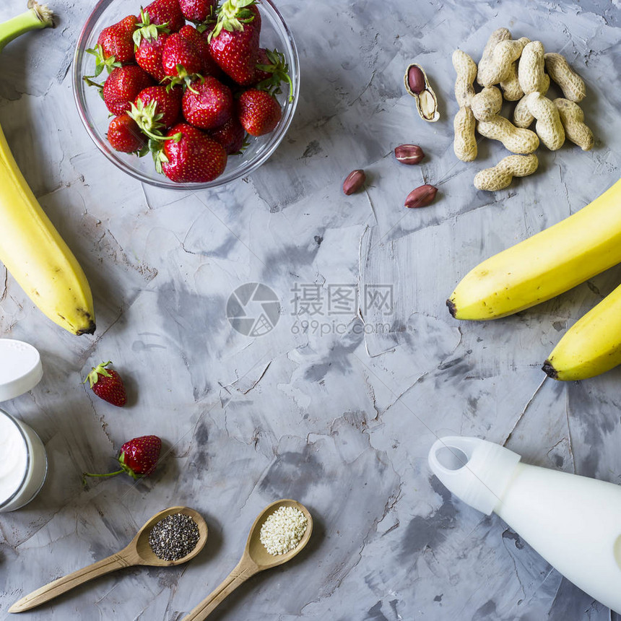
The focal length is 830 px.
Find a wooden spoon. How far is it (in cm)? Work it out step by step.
Location: (117, 560)
Edge pixels: (9, 611), (203, 521)
Size in the image = sqrt((203 - 9)**2 + (611 - 521)**2) = 214 px
Real size ~ 13.5 cm
Depth = focal length * real size / size in the image = 830 * 13.5 / 214 = 52.4 cm
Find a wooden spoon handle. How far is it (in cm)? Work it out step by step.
Location: (71, 582)
Edge pixels: (9, 611), (126, 557)
Size in the image = sqrt((126 - 9)**2 + (611 - 557)**2) = 129 px
Real size ~ 8.0 cm
Depth = focal length * real size / size in the image = 830 * 8.0 / 129 = 51.5 cm
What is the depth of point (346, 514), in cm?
53.3
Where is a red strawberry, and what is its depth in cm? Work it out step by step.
Location: (136, 458)
Edge pixels: (84, 482), (161, 444)
Size in the image = sqrt((161 - 84)**2 + (482 - 444)**2) = 86 px
Real size ~ 5.4 cm
Depth = focal length * real size / size in the image = 830 * 5.4 / 86 = 52.1 cm
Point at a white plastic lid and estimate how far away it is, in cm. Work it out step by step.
Location: (473, 469)
Edge pixels: (431, 448), (506, 485)
Size in the image = sqrt((506 - 431)**2 + (485 - 448)**2) = 84 px
Real size ~ 5.1 cm
Depth = focal length * real size / size in the image = 830 * 5.1 / 84 = 50.4 cm
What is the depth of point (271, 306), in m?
0.543
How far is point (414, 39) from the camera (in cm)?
54.7
